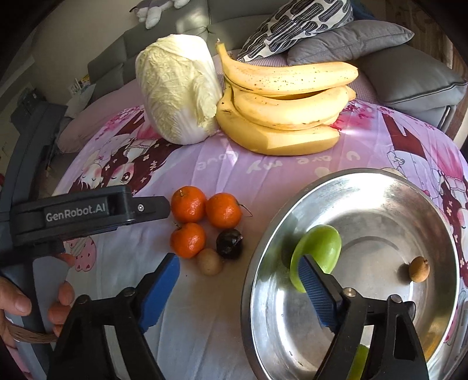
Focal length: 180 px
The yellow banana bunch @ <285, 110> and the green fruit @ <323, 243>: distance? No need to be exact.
Approximately 15 cm.
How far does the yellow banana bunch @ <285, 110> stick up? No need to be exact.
I'd say 10 cm.
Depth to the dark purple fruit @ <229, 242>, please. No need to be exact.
Somewhere near 15 cm.
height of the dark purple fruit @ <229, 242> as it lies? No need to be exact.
It stands 2 cm high.
